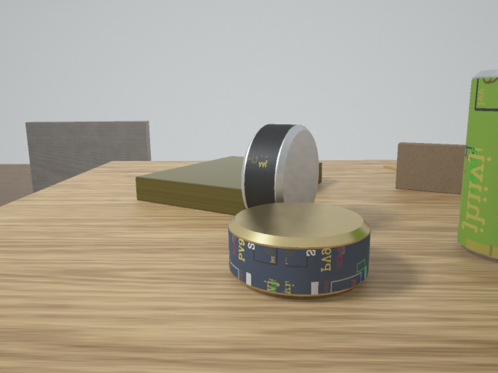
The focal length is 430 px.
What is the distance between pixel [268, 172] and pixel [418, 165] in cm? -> around 25 centimeters
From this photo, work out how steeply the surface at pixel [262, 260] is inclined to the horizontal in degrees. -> around 90°
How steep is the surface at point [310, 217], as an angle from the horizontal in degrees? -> around 0°
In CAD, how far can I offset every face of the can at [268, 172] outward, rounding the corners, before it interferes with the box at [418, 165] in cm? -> around 16 centimeters
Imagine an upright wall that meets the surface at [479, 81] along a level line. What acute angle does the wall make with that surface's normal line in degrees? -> around 89°
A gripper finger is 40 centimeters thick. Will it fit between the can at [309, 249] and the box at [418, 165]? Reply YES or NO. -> NO
